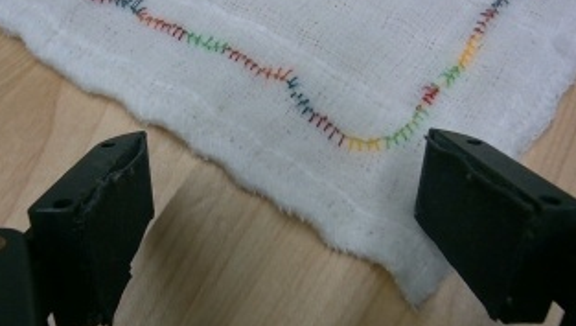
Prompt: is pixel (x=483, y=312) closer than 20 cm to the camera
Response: Yes.

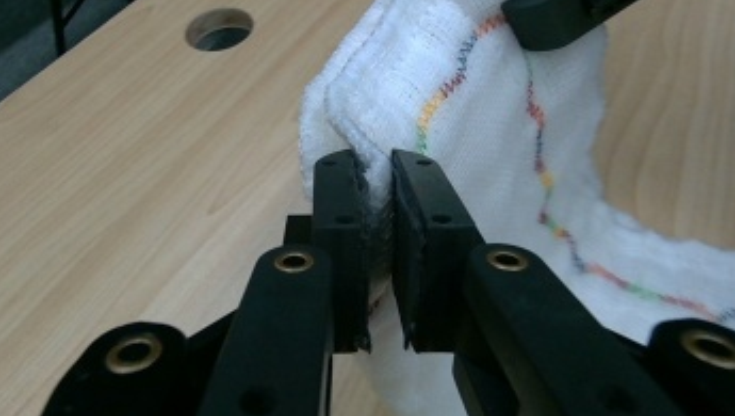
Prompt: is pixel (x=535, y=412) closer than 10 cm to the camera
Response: Yes.

